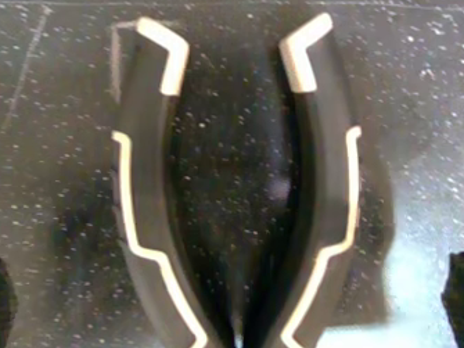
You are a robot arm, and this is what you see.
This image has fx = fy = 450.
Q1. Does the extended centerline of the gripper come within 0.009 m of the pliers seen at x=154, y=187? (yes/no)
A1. No

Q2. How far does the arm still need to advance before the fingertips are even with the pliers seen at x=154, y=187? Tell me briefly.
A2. 0.010 m along the approach axis.

